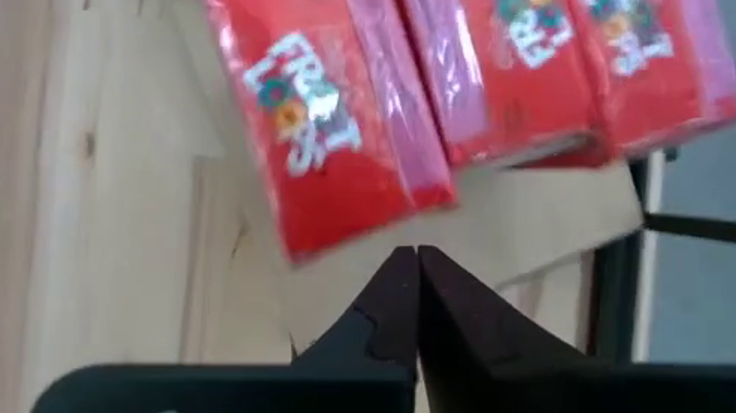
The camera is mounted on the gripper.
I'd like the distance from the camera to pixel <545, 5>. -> about 108 mm
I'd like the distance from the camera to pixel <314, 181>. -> about 108 mm
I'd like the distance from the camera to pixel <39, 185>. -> about 238 mm
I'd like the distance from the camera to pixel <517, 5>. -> about 107 mm
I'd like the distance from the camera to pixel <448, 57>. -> about 107 mm
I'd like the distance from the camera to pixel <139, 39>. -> about 244 mm
